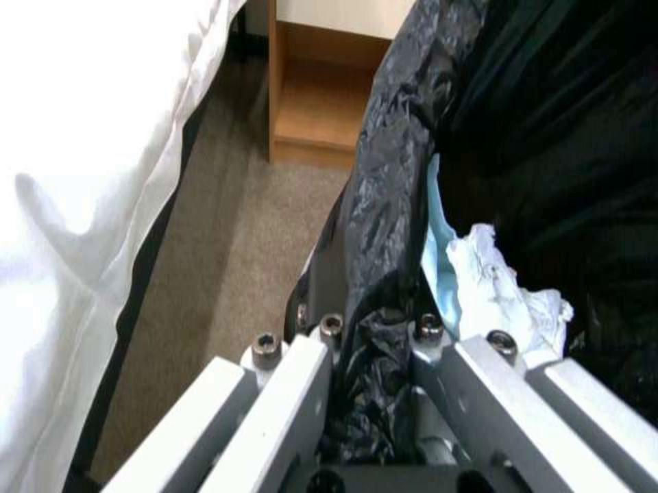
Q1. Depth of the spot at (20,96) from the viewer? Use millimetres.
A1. Approximately 138 mm.

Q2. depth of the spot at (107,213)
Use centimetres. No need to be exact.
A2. Approximately 18 cm.

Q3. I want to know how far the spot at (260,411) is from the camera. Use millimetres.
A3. It's about 72 mm away.

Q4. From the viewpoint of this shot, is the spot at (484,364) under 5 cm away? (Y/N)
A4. N

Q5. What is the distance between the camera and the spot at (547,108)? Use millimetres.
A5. Looks like 186 mm.

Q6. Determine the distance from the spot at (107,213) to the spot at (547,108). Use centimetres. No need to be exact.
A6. It's about 25 cm.

